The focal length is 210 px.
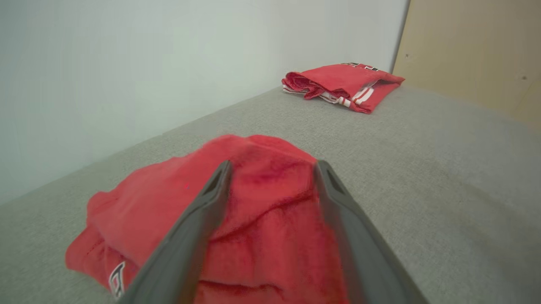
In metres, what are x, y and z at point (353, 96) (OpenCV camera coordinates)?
(0.136, -0.103, 0.333)

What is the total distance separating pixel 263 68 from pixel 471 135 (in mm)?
502

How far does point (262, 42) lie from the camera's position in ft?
1.852

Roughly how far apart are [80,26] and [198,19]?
0.711 feet

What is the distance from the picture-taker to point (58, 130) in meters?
0.359

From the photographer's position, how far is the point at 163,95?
0.456 m

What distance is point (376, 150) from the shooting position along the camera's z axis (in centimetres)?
25.4

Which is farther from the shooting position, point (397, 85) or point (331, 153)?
point (397, 85)

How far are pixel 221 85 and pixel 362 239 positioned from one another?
1.775 feet

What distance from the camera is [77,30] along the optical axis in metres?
0.324

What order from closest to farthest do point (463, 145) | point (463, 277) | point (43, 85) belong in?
point (463, 277) < point (463, 145) < point (43, 85)

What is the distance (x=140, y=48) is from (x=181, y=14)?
110 millimetres

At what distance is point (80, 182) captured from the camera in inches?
9.01

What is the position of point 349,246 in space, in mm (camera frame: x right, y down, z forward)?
(29, 31, 73)

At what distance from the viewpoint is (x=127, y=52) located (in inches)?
15.03

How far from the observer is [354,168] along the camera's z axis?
0.755 ft

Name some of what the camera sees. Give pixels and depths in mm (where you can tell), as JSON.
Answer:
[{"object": "pale white wall", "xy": [127, 63], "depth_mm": 390}, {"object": "crumpled red cloth garment", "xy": [258, 210]}, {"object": "tan wooden panel", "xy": [468, 50]}]

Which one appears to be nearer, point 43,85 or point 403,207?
point 403,207
